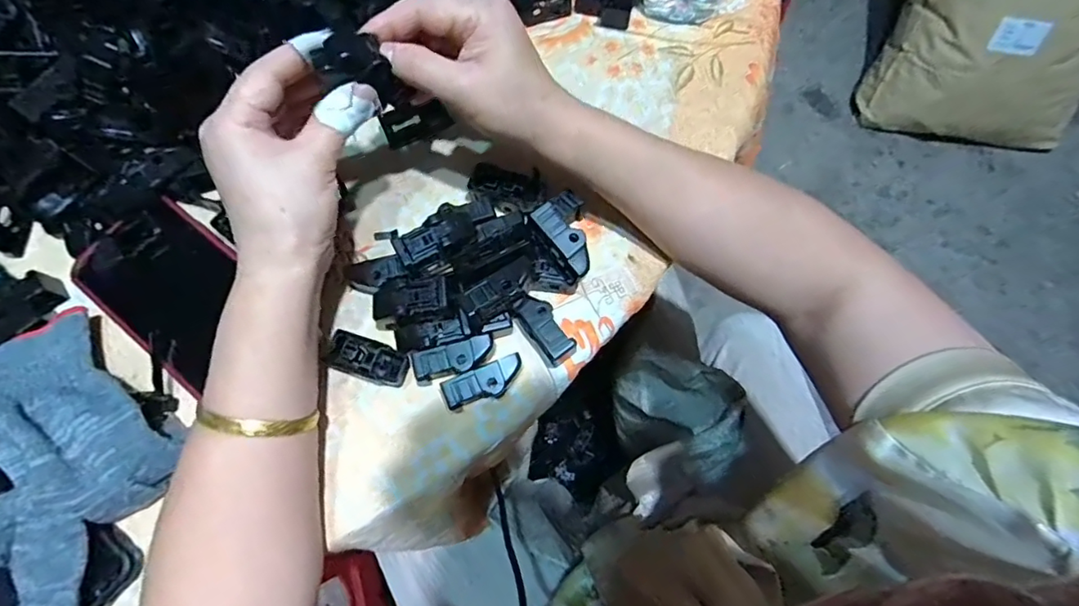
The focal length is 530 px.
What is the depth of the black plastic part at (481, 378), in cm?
31.7
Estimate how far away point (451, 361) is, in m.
0.31
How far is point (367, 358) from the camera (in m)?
0.32
